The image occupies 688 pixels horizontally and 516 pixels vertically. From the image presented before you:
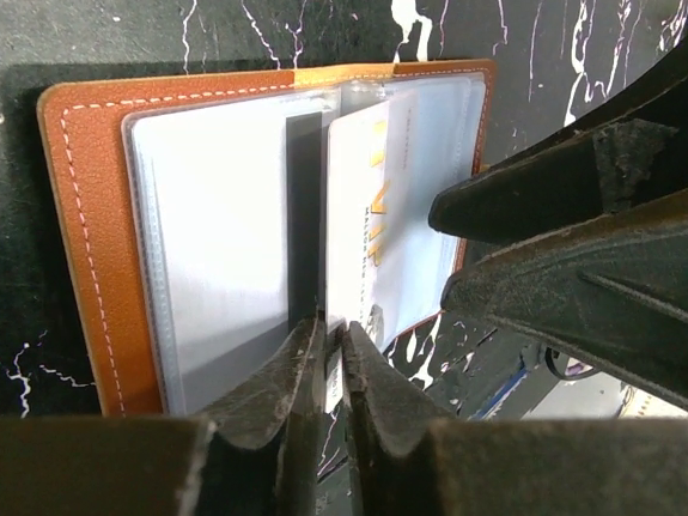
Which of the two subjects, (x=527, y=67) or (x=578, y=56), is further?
(x=578, y=56)

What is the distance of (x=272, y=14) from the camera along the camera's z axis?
123mm

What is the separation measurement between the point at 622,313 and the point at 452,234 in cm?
6.0

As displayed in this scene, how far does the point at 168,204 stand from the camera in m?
0.106

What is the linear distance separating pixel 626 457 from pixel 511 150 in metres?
0.221

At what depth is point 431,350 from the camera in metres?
0.248

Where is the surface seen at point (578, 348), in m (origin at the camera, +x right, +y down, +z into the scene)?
(0.064, 0.025, 0.140)

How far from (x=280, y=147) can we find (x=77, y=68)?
45 mm

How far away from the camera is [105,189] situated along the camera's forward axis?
0.320ft

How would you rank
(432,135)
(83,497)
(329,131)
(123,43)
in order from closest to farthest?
1. (83,497)
2. (123,43)
3. (329,131)
4. (432,135)

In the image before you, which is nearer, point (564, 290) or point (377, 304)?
point (564, 290)

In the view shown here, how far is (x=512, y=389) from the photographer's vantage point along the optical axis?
36.3 centimetres

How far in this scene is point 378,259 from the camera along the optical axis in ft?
0.546

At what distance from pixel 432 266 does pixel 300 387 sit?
0.362 ft

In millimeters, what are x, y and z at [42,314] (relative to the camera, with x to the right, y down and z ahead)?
(-63, 12, 107)

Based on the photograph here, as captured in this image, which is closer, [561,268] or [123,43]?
[123,43]

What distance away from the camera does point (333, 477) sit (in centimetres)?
22.4

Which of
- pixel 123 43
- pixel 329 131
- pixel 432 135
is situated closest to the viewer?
pixel 123 43

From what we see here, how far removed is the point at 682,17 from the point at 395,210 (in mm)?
321

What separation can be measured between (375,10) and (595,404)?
25.01 inches

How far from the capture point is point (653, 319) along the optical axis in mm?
137

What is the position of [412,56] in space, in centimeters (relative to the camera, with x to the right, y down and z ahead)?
(2.2, -6.4, 16.5)

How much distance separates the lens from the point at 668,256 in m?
0.126
